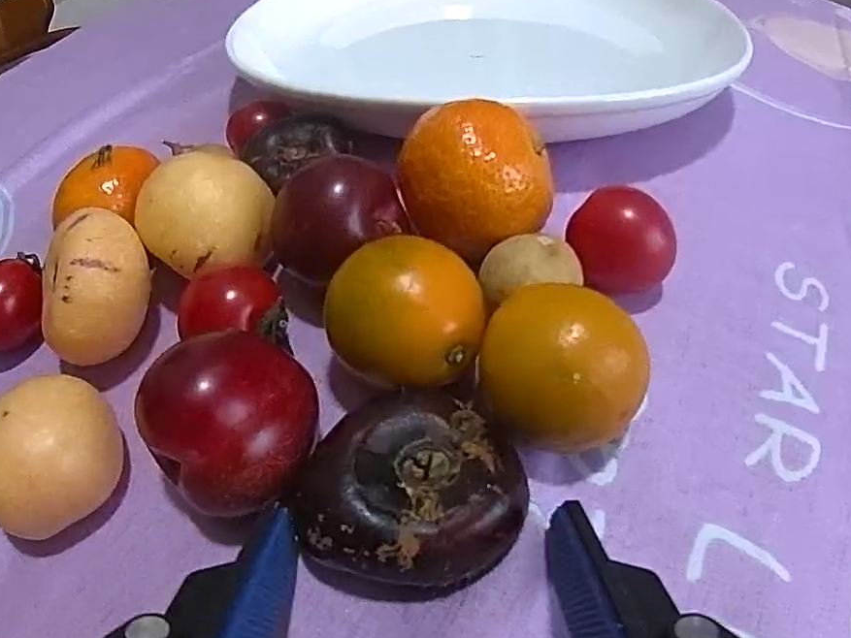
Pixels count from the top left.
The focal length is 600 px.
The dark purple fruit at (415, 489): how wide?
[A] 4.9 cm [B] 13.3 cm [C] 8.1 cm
A
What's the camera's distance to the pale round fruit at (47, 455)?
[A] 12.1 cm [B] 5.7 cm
A
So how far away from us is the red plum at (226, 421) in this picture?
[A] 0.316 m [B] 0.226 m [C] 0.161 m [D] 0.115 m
D
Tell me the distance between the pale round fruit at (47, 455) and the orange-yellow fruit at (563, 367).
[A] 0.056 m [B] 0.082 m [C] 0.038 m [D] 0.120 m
D
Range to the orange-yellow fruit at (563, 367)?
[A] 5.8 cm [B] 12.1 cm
B
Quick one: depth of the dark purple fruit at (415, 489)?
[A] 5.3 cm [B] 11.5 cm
B
